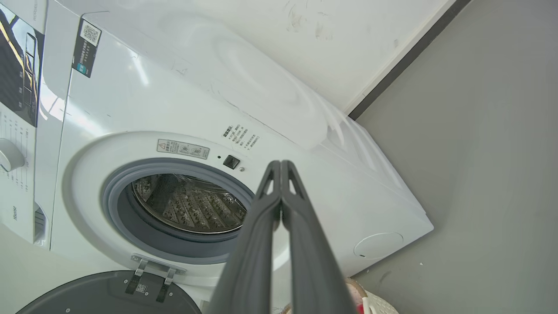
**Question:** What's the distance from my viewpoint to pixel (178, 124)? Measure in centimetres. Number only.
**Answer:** 30.9

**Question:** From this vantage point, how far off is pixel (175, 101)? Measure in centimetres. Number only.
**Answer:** 29.0

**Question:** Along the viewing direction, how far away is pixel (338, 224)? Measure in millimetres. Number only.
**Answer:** 448

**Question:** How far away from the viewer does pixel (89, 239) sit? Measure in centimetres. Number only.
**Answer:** 47.8

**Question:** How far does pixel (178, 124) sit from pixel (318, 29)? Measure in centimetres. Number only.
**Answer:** 69.5

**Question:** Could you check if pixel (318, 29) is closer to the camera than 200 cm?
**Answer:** Yes.

